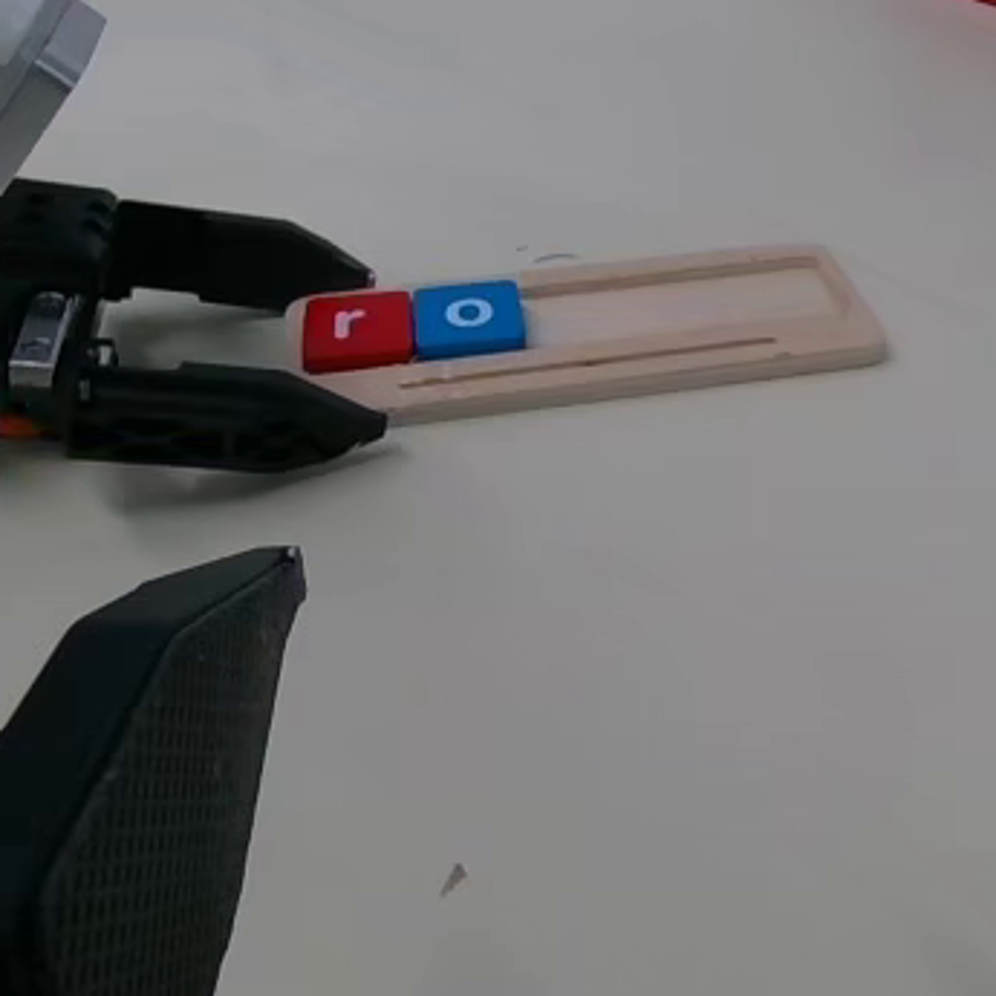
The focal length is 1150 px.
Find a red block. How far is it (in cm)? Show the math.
Position in the image: (350, 330)
Edge pixels: (305, 336), (412, 326)
Apparent size = sqrt((412 - 305)^2 + (336 - 326)^2) = 107 px
Actual size ≈ 3.0 cm
Depth = focal length * actual size / apparent size = 1150 * 3.0 / 107 = 32.2 cm
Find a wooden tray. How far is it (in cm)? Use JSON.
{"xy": [731, 316], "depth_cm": 34.2}
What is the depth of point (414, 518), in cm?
27.8
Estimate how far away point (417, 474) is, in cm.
29.1
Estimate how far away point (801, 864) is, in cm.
20.8
